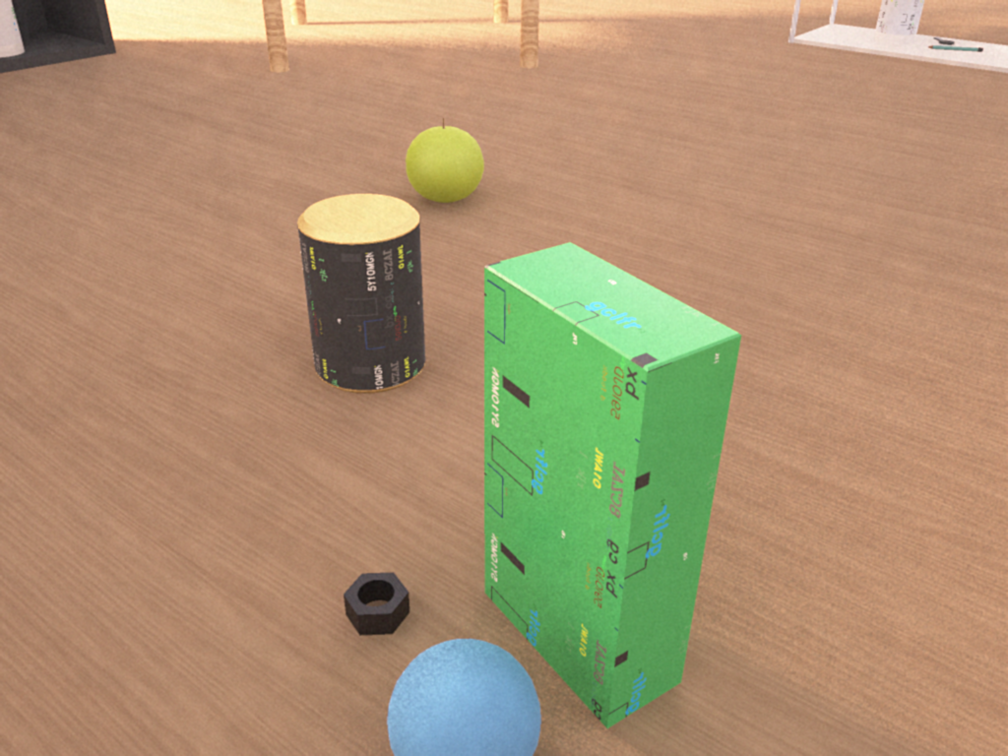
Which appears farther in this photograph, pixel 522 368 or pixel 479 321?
pixel 479 321

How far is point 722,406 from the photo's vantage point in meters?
0.298

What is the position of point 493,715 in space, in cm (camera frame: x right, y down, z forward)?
(-0.4, 11.6, 30.3)

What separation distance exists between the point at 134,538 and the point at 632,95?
97.7cm

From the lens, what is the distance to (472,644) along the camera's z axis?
12.78 inches

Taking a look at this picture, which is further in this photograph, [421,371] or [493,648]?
[421,371]

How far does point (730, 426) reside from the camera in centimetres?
54.0

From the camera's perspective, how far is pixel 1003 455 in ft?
1.698

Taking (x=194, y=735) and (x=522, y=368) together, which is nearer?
(x=522, y=368)

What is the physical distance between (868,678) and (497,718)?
0.177 metres

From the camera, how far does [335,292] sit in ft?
1.729

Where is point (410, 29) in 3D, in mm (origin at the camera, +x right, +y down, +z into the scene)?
(-171, -642, 1619)

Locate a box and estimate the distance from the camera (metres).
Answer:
[599,468], 0.304 metres

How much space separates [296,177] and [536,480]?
26.28 inches

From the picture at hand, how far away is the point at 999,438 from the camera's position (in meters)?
0.532

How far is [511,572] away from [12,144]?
909mm

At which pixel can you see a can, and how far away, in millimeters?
[363,291], 525 millimeters

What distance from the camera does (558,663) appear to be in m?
0.375

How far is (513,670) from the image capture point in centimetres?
31.9
